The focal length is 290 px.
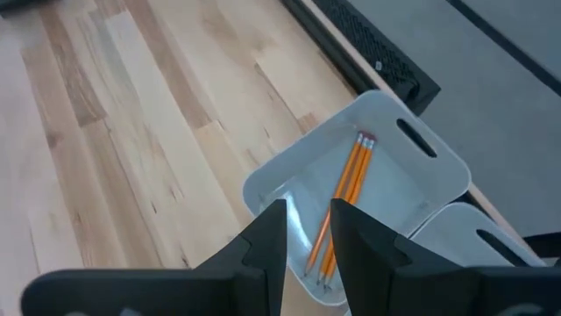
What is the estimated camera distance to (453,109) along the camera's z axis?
1333 mm

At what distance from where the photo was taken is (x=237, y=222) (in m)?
0.33

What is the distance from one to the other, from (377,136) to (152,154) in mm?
289

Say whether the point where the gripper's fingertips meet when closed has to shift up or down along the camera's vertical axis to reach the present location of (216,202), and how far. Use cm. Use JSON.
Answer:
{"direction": "down", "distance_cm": 3.3}

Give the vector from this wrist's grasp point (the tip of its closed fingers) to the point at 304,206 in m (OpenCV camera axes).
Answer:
(0.017, 0.037, 0.229)

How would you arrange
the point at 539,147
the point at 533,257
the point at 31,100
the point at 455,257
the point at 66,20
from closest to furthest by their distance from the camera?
the point at 533,257, the point at 455,257, the point at 31,100, the point at 66,20, the point at 539,147

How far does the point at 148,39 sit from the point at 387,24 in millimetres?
1490

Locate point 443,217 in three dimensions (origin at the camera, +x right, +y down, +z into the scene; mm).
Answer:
(163, 58, 285)

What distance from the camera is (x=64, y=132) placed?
1.257 feet

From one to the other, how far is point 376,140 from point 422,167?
67mm

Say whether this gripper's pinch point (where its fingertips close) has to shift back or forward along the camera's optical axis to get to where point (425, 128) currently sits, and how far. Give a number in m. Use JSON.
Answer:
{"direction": "forward", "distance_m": 0.183}

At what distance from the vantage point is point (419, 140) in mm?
312

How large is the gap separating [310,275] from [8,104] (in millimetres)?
478

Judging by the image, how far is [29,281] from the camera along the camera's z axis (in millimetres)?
311

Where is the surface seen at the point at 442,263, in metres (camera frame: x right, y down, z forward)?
(0.034, 0.022, 0.060)

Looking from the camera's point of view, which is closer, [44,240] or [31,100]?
[44,240]

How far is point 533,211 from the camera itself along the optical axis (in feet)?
3.71

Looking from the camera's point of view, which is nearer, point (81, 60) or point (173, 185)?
point (173, 185)

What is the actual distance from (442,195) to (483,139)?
1.22 meters

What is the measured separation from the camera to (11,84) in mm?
414

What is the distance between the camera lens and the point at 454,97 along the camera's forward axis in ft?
4.45

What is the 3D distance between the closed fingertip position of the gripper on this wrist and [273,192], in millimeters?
237

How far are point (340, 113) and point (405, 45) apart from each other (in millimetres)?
1449

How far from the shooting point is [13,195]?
35.0cm

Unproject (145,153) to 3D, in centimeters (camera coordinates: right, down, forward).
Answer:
(-17.8, -0.8, 37.0)

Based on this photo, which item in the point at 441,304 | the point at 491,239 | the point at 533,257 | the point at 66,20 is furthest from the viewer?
the point at 66,20
